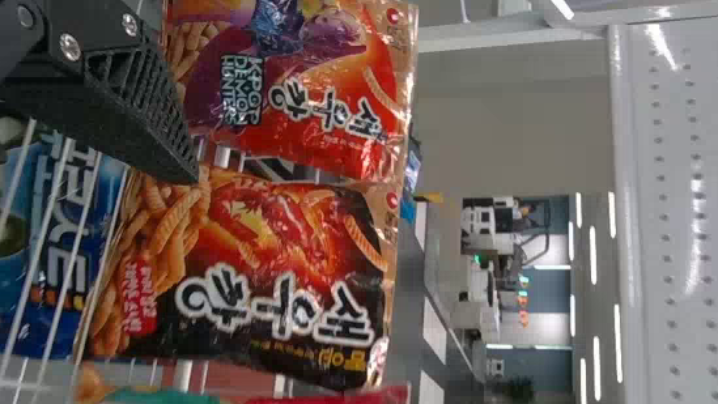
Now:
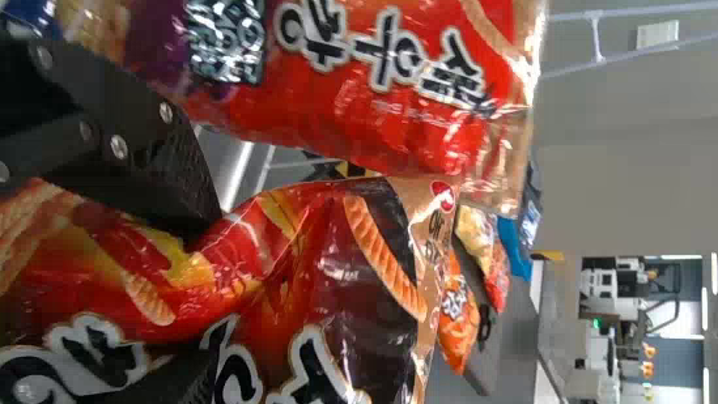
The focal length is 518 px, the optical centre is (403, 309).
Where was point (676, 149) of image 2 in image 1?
[532, 106]
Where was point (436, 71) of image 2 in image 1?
[355, 120]
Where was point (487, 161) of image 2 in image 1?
[384, 166]
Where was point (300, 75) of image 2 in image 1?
[282, 122]
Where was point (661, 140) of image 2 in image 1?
[519, 98]
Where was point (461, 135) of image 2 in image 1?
[370, 153]
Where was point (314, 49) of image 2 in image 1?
[291, 109]
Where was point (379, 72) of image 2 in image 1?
[326, 121]
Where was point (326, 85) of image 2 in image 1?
[297, 128]
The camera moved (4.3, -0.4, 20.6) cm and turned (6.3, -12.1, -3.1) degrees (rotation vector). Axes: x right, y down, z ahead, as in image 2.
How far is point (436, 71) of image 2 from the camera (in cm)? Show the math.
Same point in image 1: (355, 120)
Lens distortion: small
Corrected for the turn = (355, 120) rotated by (-6.3, 12.1, 3.1) degrees = (473, 182)
Parallax in y = 182 − 71 = 111 px
Pixels from centre = 182 − 309 = -127 px
Depth = (focal length × move down − pixels from centre × move ahead) ÷ parallax = (518 × (-0.4) − (-127) × 20.6) ÷ 111 = (-207.2 − (-2616.2)) ÷ 111 = 2409 ÷ 111 = 21.7 cm
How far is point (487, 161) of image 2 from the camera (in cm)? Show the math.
Same point in image 1: (384, 166)
Lens distortion: small
Corrected for the turn = (384, 166) rotated by (-6.3, 12.1, 3.1) degrees = (500, 226)
Parallax in y = 226 − 161 = 65 px
Pixels from centre = 226 − 309 = -83 px
Depth = (focal length × move down − pixels from centre × move ahead) ÷ parallax = (518 × (-0.4) − (-83) × 20.6) ÷ 65 = (-207.2 − (-1709.8)) ÷ 65 = 1502.6 ÷ 65 = 23.1 cm
